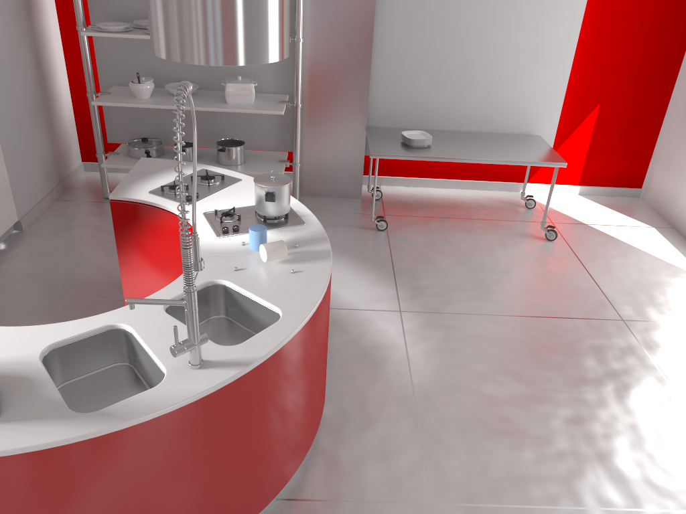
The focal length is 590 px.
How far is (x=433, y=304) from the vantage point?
402 centimetres

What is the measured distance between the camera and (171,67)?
16.4ft

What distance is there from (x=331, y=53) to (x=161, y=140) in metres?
1.63

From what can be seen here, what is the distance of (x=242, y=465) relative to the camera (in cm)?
220

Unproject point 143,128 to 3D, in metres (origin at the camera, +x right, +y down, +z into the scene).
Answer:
(-1.76, -1.14, 5.26)

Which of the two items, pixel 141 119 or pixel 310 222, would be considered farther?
pixel 141 119

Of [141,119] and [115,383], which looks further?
[141,119]

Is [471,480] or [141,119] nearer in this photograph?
[471,480]

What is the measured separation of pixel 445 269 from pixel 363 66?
1849 mm

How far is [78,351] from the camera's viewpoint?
7.04ft

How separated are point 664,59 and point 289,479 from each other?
16.2 ft

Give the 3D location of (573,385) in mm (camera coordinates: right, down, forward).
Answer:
(1311, 729, 3375)

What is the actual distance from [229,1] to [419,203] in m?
3.32

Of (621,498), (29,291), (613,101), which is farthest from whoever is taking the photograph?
(613,101)

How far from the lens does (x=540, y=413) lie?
10.4ft

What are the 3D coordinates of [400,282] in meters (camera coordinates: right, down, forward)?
(0.41, 0.18, 4.26)

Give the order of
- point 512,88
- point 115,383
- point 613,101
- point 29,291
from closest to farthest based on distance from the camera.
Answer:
point 115,383, point 29,291, point 512,88, point 613,101

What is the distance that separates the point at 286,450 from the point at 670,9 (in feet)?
16.3

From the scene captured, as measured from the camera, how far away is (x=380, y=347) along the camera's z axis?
3.58 metres

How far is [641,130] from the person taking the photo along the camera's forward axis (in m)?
5.61

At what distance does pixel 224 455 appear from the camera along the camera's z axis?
210cm

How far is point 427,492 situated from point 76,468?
5.07 ft

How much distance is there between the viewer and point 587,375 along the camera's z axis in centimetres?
346
